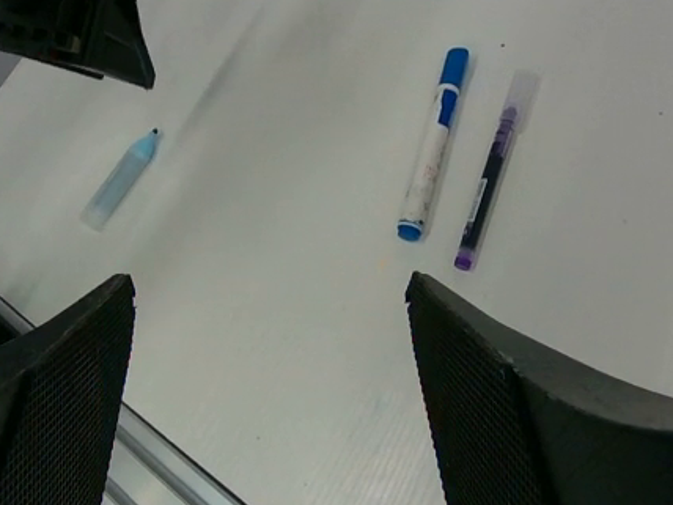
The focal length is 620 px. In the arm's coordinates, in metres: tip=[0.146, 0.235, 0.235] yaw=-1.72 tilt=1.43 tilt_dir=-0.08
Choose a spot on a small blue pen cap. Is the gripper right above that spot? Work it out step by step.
Small blue pen cap: at (453, 76)
Where the gripper would land: (465, 444)
Offset right in the picture: about 0.034 m
Offset up in the picture: about 0.234 m
Picture right, in the arm's axes = (cos(yaw), sin(yaw)) = (cos(-1.72), sin(-1.72)) = (-0.149, -0.989)
Picture up, in the arm's axes = (-sin(yaw), cos(yaw)) = (0.989, -0.149)
Move = offset right * picture right + offset up * picture up = 0.034 * (-0.149, -0.989) + 0.234 * (0.989, -0.149) = (0.226, -0.068) m
New position = tip + move = (0.146, 0.235) + (0.226, -0.068) = (0.372, 0.167) m
Length of the move = sqrt(0.226^2 + (-0.068)^2) = 0.236 m
Lined up (within 0.02 m)? 0.236 >= 0.02, so no
